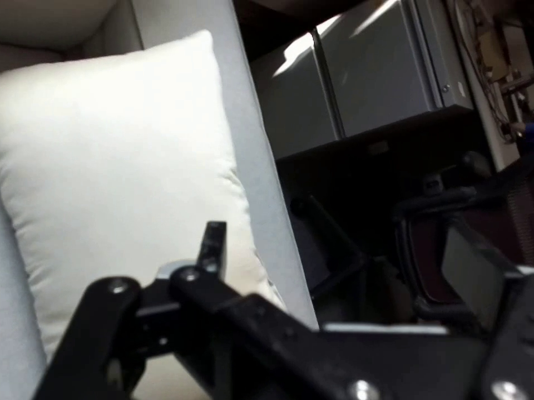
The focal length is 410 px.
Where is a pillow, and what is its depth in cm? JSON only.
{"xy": [102, 129], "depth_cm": 39.5}
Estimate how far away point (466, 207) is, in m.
1.34
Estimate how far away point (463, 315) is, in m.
1.34
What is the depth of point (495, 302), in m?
0.13
